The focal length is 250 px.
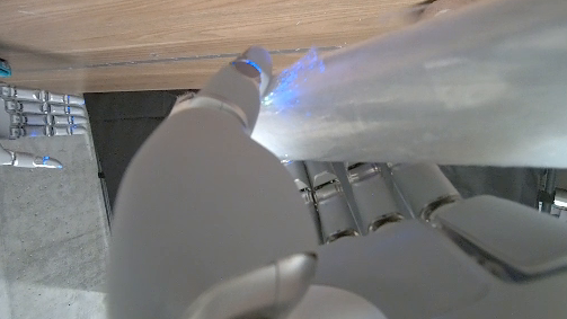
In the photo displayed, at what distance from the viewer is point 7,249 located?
29.91 inches

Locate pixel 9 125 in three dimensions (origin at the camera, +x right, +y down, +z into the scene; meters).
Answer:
(-0.466, -0.052, 0.418)

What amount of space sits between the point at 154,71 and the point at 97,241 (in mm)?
876

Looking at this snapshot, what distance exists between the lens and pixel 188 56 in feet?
1.63

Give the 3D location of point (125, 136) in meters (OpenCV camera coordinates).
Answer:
(-0.633, -0.081, 0.993)

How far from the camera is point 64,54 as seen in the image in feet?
1.61

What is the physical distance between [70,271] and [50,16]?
1.00 meters

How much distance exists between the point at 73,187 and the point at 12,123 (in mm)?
682

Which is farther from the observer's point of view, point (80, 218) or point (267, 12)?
point (80, 218)

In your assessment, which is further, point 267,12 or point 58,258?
point 58,258

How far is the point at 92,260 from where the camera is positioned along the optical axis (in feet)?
3.44

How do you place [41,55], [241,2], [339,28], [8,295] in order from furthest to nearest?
[8,295]
[41,55]
[339,28]
[241,2]

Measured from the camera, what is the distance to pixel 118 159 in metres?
1.03

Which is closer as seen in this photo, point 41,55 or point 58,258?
point 41,55

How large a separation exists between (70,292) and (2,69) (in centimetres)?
84.1

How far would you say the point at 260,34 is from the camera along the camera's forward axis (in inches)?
15.43

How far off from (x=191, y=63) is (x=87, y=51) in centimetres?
18.3

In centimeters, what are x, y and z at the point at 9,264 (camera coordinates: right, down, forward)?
(-87.9, 31.0, 76.7)

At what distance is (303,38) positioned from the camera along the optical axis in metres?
0.41

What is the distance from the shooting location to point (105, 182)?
1.07 m

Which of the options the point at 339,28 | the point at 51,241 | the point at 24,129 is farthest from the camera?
the point at 51,241

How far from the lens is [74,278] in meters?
0.97

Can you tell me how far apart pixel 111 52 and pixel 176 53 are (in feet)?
0.40
